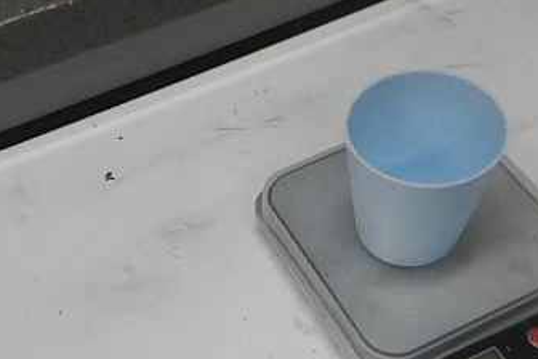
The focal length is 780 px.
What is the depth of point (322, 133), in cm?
54.0
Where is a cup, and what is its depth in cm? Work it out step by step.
Position in the image: (428, 135)
Endpoints: (425, 71), (425, 263)
Size in the image = 263 - 71 = 192 px
Actual size ≈ 9.8 cm
Depth = focal length * actual size / size in the image = 780 * 9.8 / 192 = 39.8 cm
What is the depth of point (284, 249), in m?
0.462
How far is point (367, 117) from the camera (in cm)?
39.4
